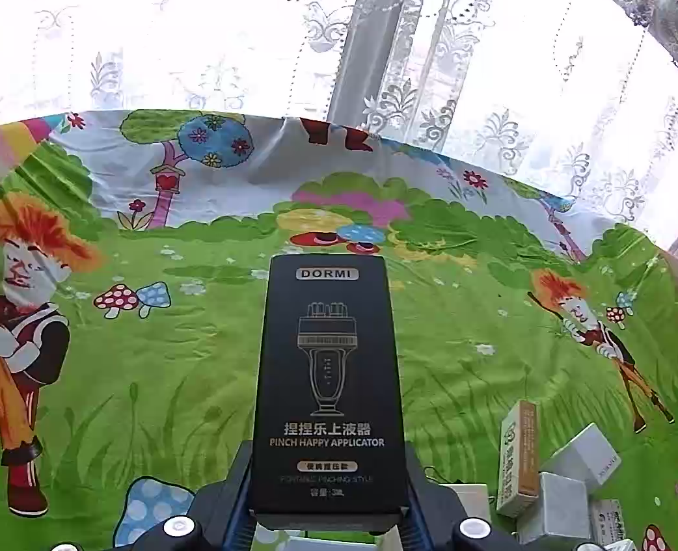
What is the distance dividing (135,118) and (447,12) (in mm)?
483

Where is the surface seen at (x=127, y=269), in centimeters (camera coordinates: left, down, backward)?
(18.2, -1.1, -31.5)

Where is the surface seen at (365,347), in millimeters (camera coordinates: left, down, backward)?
(-7, 20, -109)

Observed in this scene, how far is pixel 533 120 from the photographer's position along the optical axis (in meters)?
0.628

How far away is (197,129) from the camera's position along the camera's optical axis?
471 millimetres

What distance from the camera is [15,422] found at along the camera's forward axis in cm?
17.7

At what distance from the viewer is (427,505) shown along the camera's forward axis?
78mm

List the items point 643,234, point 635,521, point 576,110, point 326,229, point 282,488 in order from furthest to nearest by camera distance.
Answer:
point 576,110 > point 643,234 > point 326,229 > point 635,521 > point 282,488

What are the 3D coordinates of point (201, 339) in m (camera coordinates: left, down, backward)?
(0.099, 0.044, -0.273)

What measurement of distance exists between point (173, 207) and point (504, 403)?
37.8cm

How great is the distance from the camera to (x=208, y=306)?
0.993ft

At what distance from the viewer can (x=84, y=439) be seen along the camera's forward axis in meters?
0.187

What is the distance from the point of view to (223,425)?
22.3 centimetres

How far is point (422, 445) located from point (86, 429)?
0.709ft

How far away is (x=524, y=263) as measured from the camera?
50.5 cm

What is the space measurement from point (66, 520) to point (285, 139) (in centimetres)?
47.9

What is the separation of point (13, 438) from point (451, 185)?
23.02 inches

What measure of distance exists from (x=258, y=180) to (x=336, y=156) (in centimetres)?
11.5

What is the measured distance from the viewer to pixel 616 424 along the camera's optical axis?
30.5 centimetres

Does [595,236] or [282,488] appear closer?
[282,488]

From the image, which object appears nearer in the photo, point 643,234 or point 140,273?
point 140,273

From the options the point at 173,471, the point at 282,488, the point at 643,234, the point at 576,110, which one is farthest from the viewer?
the point at 576,110

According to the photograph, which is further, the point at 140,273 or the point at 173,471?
the point at 140,273
